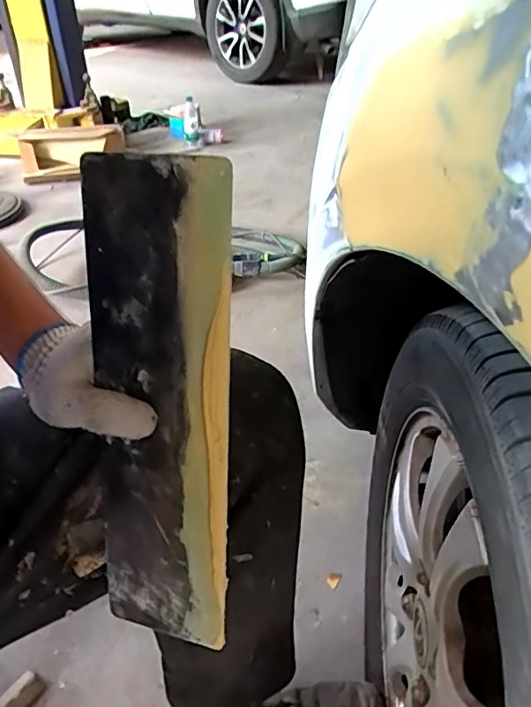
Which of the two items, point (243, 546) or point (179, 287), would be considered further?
point (243, 546)

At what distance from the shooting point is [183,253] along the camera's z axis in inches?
11.14

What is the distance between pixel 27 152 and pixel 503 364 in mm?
2377

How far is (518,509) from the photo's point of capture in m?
0.250

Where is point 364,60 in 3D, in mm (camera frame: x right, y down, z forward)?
(87, -258, 464)

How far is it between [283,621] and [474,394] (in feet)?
0.957

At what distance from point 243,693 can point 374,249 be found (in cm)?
40.4

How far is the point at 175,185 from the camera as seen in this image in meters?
0.275

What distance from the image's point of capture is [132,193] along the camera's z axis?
28.2cm

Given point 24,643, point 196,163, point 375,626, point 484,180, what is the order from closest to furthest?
point 484,180 → point 196,163 → point 375,626 → point 24,643

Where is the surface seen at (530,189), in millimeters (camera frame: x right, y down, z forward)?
(100, -62, 199)

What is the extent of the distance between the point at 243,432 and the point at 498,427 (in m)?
0.151

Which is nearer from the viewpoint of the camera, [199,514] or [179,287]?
[179,287]

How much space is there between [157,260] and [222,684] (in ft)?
1.215

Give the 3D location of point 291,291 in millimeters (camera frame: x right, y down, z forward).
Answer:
(70, -168, 1428)

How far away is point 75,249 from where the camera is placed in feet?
5.488

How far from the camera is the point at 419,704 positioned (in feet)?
1.486

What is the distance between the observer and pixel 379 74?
422mm

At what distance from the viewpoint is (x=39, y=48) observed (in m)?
2.357

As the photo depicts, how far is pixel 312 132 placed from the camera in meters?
2.590

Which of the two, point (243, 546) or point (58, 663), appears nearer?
point (243, 546)

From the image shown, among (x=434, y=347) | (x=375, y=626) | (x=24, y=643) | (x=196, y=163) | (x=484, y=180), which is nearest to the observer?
(x=484, y=180)

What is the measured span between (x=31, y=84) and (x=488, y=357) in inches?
107.17
